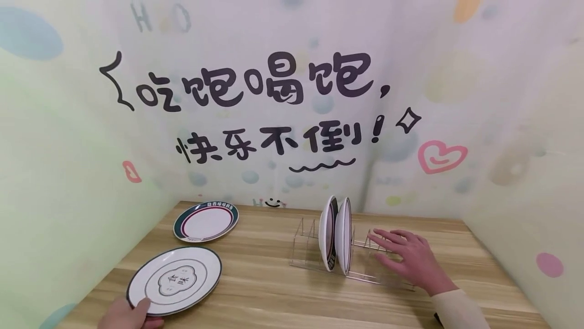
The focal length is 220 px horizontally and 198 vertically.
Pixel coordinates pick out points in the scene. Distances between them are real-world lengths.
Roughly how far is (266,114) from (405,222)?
0.586 m

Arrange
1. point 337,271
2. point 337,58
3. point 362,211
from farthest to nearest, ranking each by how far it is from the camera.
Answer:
point 362,211 > point 337,271 > point 337,58

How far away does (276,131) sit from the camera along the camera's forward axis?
0.618 m

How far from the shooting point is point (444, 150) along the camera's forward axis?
612 millimetres

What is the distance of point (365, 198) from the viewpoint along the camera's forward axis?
738 mm

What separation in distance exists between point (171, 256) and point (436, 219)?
815mm

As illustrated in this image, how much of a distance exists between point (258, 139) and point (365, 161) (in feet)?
1.074

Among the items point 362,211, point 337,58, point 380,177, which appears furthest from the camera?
point 362,211

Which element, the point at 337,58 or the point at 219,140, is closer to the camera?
the point at 337,58

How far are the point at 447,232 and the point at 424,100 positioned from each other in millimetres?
452

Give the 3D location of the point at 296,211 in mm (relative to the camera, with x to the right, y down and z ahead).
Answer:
(13, 183, 767)

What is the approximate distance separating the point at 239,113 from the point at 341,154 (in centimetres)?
31.2

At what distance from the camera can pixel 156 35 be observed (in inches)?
19.92

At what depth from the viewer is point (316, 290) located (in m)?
0.514

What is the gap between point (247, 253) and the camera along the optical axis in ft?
1.951

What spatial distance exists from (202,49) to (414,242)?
0.700 meters

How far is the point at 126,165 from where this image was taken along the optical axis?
24.04 inches

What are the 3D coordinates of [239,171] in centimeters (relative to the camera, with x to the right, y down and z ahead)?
(-17.6, 2.7, 71.5)

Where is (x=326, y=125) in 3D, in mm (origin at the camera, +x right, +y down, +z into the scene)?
(91, -115, 583)

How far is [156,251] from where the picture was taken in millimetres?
589

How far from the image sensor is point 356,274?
1.769 feet

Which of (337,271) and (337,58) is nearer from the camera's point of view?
(337,58)

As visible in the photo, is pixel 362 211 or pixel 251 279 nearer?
pixel 251 279
